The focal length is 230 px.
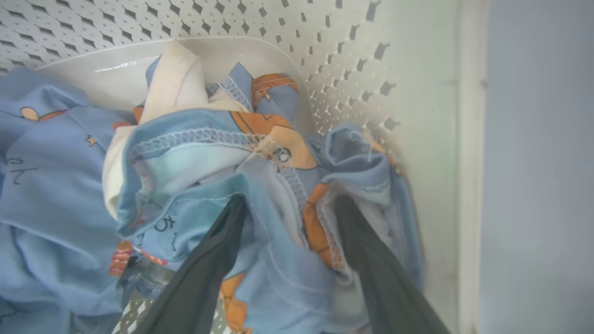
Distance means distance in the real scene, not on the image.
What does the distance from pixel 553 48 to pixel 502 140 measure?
3.43 inches

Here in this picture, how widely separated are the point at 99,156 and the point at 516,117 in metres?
0.307

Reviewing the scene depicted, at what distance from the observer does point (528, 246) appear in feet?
0.676

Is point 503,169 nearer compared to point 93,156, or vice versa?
point 93,156

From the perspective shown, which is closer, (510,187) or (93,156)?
(93,156)

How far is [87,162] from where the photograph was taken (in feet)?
0.442

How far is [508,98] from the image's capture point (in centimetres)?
18.2

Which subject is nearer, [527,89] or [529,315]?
[527,89]

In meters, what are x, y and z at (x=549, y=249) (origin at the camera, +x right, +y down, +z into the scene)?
(0.238, 0.079, 0.208)

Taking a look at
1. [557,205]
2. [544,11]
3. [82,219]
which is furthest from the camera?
[557,205]

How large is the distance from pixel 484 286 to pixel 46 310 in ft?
1.066

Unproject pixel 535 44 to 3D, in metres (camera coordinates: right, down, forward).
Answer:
(0.194, -0.100, 0.175)

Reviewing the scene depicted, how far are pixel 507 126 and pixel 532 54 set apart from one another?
0.204ft

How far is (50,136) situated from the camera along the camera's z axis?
0.438ft

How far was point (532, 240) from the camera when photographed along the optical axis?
205 millimetres

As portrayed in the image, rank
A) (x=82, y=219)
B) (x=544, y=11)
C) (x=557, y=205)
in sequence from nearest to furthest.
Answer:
(x=82, y=219) → (x=544, y=11) → (x=557, y=205)

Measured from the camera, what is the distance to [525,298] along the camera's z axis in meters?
0.214

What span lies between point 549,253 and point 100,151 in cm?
37.5

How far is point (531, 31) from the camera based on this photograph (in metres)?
0.174

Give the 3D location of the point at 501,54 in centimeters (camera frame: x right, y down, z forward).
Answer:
(16.3, -9.0, 17.6)

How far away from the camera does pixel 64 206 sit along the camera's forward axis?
4.78 inches

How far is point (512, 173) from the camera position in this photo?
0.194 metres
